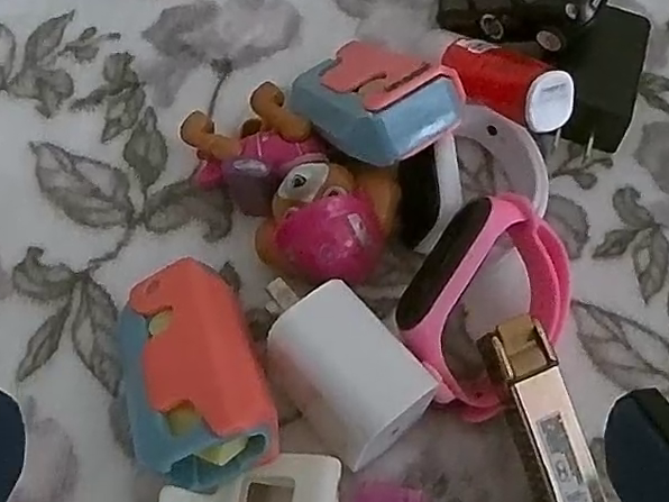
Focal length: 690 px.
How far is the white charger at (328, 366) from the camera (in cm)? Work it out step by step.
True span ≈ 3.3 cm
Opposite edges: (293, 400), (379, 319)
Apparent span = √((379 − 293)² + (400 − 319)²) = 118 px
Depth = focal length × true span / apparent span = 690 × 3.3 / 118 = 19.3 cm
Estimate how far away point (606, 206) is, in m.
0.240
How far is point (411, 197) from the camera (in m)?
0.225
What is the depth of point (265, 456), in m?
0.178
